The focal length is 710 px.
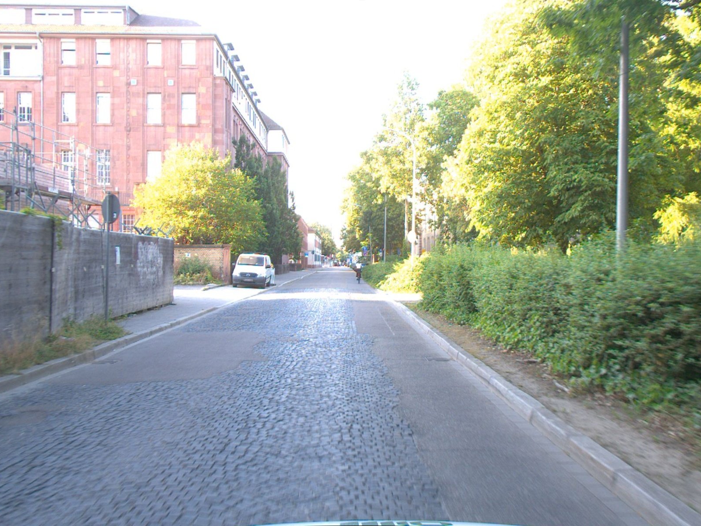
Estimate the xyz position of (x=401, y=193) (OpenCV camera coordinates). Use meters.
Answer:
(3.73, -4.87, 52.30)

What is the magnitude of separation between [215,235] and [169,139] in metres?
13.7

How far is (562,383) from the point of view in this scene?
8.79 m

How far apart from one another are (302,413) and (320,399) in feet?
2.66

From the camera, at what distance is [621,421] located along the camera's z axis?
6.85 m

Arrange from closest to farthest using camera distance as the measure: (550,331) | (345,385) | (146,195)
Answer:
(345,385) → (550,331) → (146,195)

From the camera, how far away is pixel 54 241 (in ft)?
39.6

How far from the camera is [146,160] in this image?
54471 millimetres

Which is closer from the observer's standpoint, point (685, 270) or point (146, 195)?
point (685, 270)

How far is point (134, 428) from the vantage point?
22.9ft

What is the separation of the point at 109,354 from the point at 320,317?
9.23 meters

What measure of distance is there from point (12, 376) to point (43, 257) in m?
2.50

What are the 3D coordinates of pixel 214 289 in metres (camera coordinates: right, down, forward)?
(-7.35, 1.37, 38.15)

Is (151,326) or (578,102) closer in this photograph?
(151,326)

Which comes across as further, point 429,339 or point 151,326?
point 151,326

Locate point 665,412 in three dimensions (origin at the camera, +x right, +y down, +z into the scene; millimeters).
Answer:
(2928, 1324, 6554)

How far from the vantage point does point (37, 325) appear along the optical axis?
1118 centimetres

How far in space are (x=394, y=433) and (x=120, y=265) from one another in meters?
13.1

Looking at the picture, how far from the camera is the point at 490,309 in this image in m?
14.8

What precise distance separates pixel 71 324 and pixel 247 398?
710cm

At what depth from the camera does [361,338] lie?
51.2 feet

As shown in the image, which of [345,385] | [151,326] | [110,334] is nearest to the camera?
[345,385]

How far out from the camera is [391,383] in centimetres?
975
